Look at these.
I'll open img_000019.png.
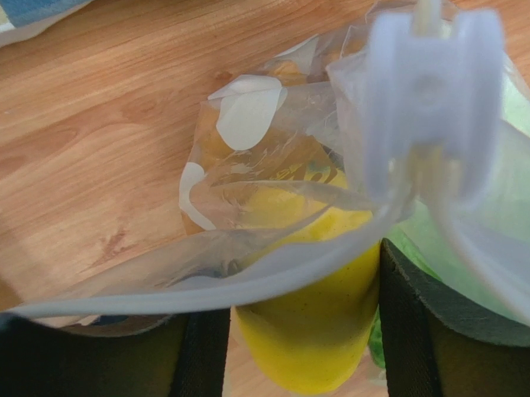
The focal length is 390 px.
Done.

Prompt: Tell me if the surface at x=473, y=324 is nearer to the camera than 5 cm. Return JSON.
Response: {"answer": false}

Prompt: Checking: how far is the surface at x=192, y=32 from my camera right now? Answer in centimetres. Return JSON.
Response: {"answer_cm": 22.4}

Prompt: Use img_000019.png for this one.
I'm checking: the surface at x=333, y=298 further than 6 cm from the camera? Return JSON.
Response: {"answer": true}

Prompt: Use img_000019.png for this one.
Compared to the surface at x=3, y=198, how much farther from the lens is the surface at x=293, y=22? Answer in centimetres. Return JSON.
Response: {"answer_cm": 3.3}

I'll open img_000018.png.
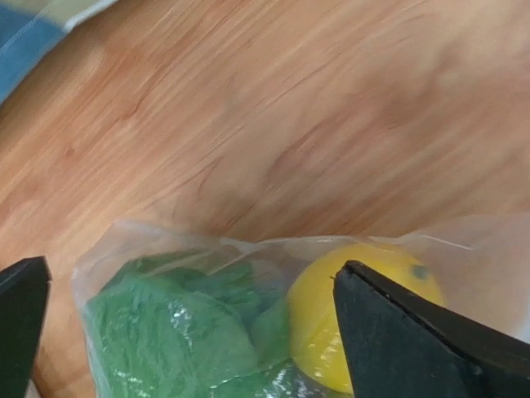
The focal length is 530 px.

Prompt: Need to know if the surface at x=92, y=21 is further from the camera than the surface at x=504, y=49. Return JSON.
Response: {"answer": true}

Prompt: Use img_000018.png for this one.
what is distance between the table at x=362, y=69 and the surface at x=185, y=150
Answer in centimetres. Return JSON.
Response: {"answer_cm": 11.4}

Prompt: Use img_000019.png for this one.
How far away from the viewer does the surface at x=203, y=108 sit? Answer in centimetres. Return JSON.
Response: {"answer_cm": 21.6}

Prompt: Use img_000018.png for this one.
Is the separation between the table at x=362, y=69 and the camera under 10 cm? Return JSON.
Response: {"answer": false}

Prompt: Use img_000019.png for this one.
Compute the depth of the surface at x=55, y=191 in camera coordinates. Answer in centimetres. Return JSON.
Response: {"answer_cm": 20.7}

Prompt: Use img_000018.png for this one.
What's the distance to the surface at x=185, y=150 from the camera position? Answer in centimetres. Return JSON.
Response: {"answer_cm": 32.5}

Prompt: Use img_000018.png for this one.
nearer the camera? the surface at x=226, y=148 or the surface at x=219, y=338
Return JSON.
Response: {"answer": "surface at x=219, y=338"}

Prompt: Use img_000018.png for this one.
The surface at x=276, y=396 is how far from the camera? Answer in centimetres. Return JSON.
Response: {"answer_cm": 22.6}

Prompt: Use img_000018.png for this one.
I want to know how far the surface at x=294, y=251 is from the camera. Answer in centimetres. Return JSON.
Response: {"answer_cm": 30.2}

